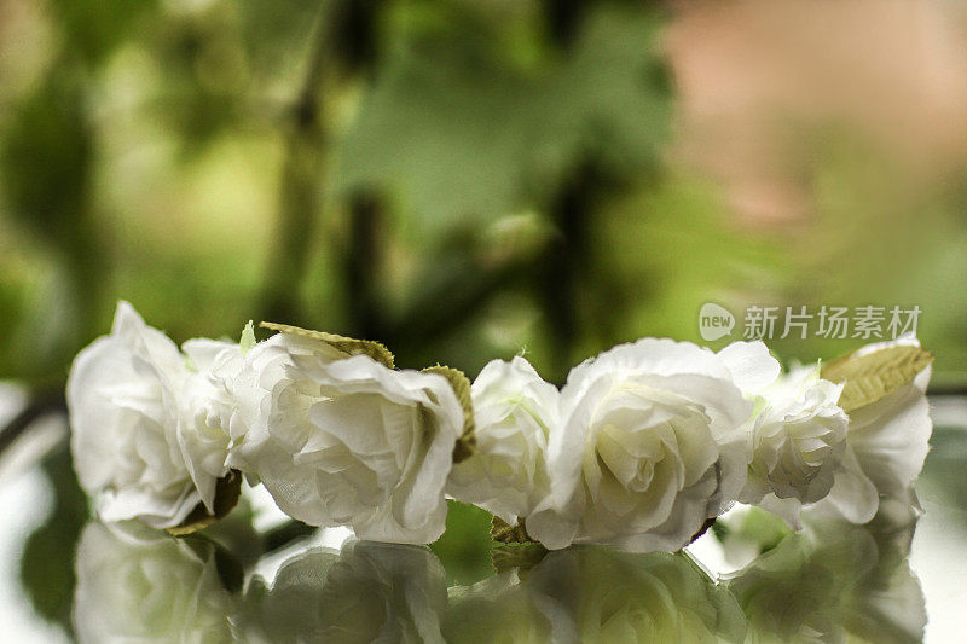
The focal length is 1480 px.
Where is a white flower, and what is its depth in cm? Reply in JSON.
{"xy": [643, 447], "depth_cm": 30.5}
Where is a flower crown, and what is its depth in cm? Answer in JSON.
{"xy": [490, 435], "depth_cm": 30.5}
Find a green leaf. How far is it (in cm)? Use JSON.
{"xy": [339, 342], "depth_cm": 30.6}
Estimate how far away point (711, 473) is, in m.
0.308
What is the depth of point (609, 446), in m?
0.308
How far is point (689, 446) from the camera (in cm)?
30.9
